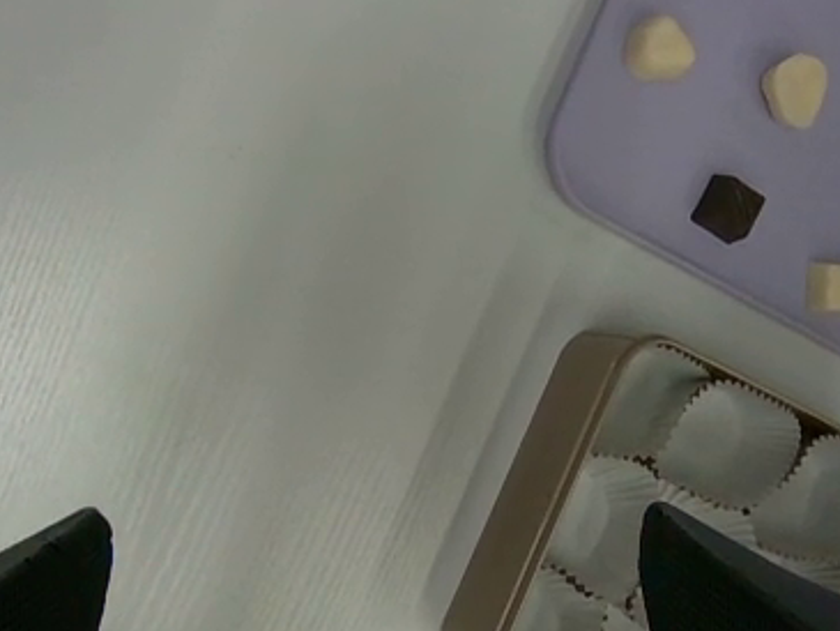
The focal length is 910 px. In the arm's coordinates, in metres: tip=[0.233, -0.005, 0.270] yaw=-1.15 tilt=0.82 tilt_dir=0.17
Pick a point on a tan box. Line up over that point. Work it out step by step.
Tan box: at (590, 362)
Spot straight below the gripper: (220, 388)
Offset right in the image ~ 0.165 m
Offset up in the image ~ 0.011 m
Image right, in the arm's axes = (cos(yaw), sin(yaw)) = (cos(-1.15), sin(-1.15)) = (0.408, -0.913)
Image up, in the arm's axes = (-sin(yaw), cos(yaw)) = (0.913, 0.408)
Move = offset right * image right + offset up * image up = 0.165 * (0.408, -0.913) + 0.011 * (0.913, 0.408) = (0.077, -0.146) m
Target = tip + move = (0.233, -0.005) + (0.077, -0.146) = (0.310, -0.151) m
Length of the move = sqrt(0.077**2 + (-0.146)**2) = 0.165 m
Lined up before moving (within 0.02 m)? 0.165 >= 0.02, so no
